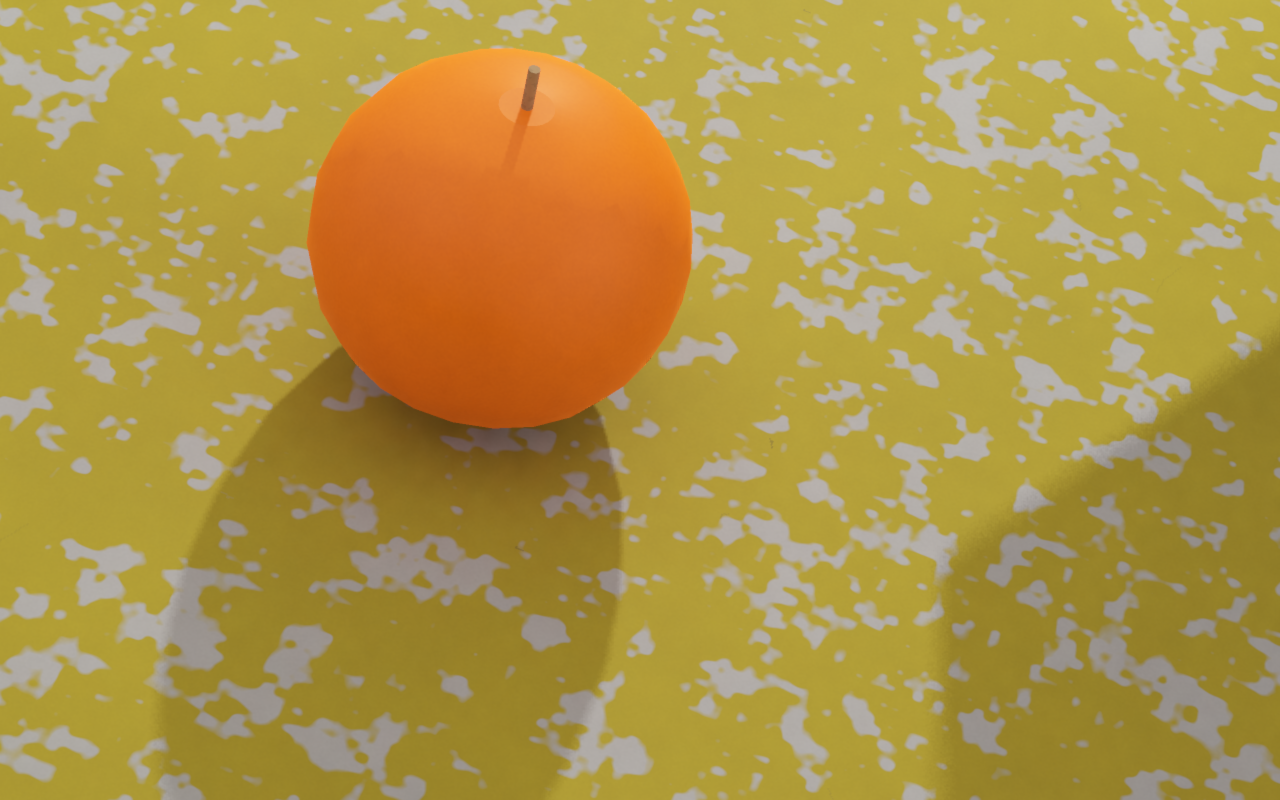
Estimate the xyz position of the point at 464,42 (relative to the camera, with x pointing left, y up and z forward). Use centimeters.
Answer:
(4.2, 8.6, 82.1)

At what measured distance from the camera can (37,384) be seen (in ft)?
2.364

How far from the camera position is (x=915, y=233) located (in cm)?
80.2

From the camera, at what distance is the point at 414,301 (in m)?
0.687

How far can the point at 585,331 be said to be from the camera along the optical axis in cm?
69.2

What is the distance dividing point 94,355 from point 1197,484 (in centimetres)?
24.4

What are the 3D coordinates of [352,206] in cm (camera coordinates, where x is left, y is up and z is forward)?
(5.8, 3.9, 69.4)

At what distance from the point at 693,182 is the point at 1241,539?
0.153 meters

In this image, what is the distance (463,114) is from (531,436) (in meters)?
0.080

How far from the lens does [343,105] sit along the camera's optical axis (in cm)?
79.8

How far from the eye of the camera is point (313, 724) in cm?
67.2

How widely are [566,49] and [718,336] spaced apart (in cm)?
9.8

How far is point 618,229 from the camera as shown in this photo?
0.690m

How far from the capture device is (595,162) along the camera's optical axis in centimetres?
69.1

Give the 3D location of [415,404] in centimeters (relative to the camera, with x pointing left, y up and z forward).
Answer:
(4.7, -0.1, 71.2)

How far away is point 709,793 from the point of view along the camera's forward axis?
2.221ft

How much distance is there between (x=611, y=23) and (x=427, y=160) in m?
0.158

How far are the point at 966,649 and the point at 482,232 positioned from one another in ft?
0.445
